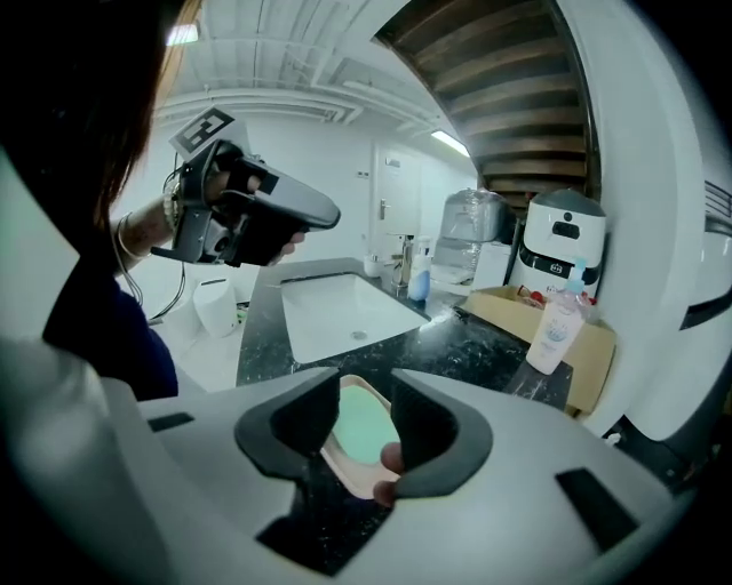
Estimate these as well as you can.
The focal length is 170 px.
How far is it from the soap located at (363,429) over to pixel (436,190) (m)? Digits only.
3.752
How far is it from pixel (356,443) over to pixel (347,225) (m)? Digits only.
2.543
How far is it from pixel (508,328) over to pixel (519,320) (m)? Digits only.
0.050
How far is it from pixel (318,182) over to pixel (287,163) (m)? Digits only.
0.464
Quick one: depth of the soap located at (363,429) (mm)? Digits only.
140
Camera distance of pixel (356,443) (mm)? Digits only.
126
